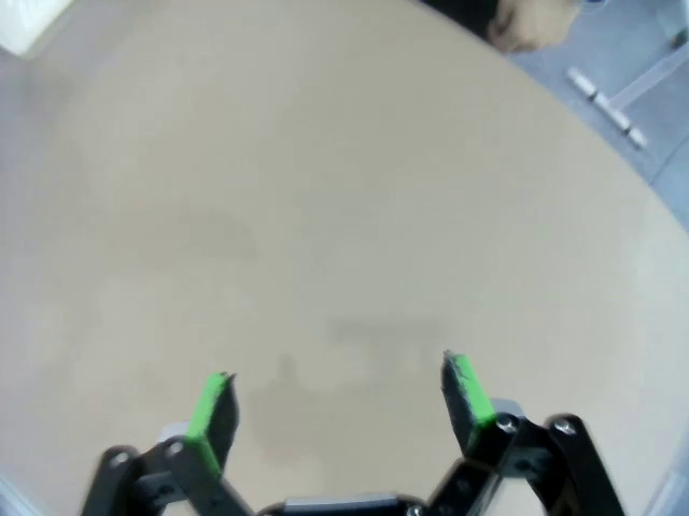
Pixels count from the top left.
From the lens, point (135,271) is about 25.9 centimetres away.
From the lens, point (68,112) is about 26.7 centimetres away.
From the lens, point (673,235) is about 30.9 centimetres away.
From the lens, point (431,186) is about 28.6 centimetres away.
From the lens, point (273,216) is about 27.2 centimetres away.
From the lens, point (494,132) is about 29.8 centimetres away.
